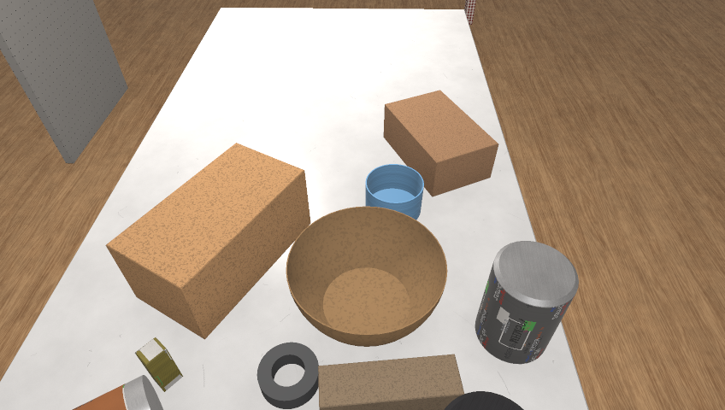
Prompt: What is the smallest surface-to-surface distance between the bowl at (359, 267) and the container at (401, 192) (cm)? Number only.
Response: 4.0

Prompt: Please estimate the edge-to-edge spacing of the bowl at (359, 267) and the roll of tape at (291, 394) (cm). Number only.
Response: 2.0

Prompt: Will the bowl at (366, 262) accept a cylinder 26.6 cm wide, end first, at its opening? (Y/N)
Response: N

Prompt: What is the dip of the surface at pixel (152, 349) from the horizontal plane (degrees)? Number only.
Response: 0

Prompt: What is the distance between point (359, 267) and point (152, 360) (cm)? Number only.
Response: 23.8

